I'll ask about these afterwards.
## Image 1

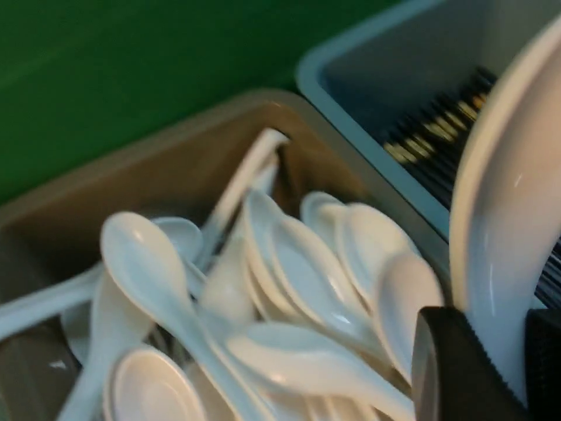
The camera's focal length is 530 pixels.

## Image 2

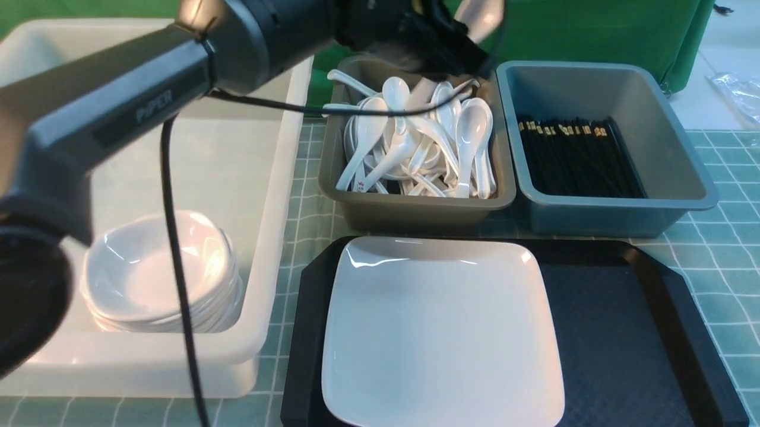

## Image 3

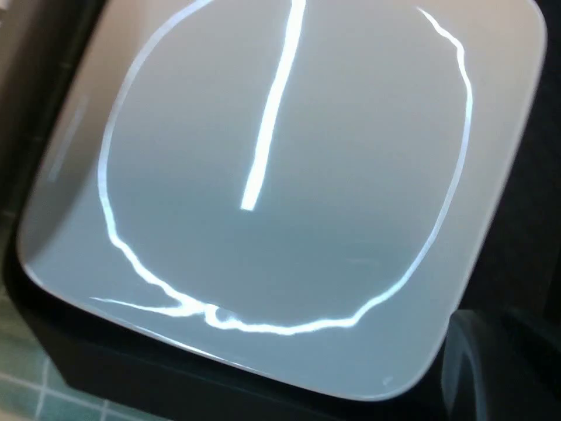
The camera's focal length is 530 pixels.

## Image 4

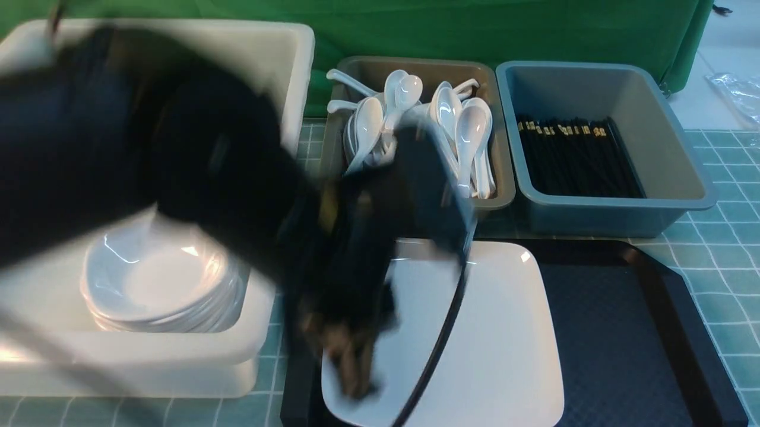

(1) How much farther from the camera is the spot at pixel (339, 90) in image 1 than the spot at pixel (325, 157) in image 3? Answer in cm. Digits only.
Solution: 6.5
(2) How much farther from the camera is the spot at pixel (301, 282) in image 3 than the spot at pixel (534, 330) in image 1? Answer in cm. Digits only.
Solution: 18.5
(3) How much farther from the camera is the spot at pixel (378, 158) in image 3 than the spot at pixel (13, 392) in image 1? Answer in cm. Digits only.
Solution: 5.8
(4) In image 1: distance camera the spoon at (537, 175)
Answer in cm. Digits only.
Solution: 11.6
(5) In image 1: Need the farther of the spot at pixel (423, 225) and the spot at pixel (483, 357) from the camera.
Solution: spot at pixel (423, 225)
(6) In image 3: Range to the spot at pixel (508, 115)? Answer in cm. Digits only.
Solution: 28.2
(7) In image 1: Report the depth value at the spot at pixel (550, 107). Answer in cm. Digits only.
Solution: 11.2
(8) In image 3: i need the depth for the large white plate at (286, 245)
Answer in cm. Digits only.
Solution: 29.3
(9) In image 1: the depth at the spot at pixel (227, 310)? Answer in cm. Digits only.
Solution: 25.4
